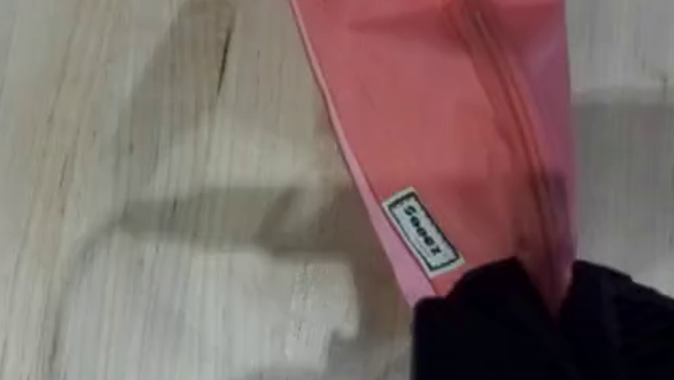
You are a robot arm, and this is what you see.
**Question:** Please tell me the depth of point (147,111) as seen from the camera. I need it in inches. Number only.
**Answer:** 10.9

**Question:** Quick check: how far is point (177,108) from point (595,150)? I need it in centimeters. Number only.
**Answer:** 19.7

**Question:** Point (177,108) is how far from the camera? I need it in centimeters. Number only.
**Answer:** 27.7

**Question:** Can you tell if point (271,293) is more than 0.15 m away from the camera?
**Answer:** yes

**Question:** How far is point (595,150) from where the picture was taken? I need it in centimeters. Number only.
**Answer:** 27.3

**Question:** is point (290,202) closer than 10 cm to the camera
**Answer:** no

